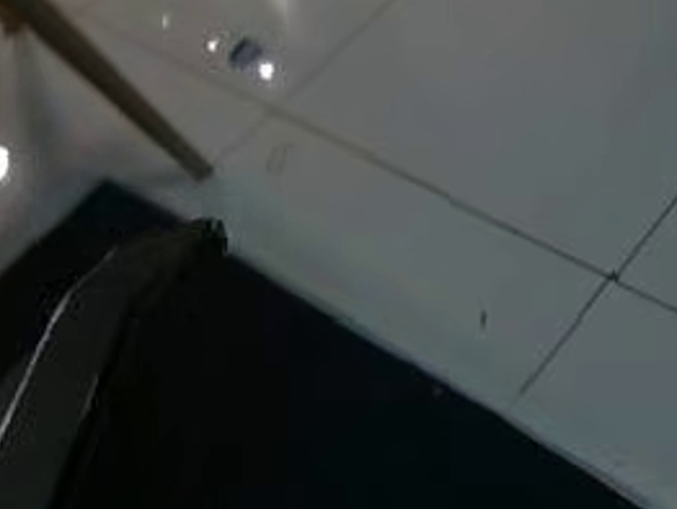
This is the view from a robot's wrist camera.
deeper of the spot at pixel (96, 388) and the spot at pixel (326, 99): the spot at pixel (326, 99)
deeper of the spot at pixel (598, 476) and the spot at pixel (42, 14): the spot at pixel (42, 14)
deeper of the spot at pixel (595, 220) and the spot at pixel (52, 430): the spot at pixel (595, 220)
point-to-point distance the spot at pixel (326, 99)–the spot at pixel (246, 174): 5.6 inches
the spot at pixel (246, 174) distance to camera: 51.3 inches
range the spot at pixel (598, 476) to the spot at pixel (595, 220): 10.9 inches
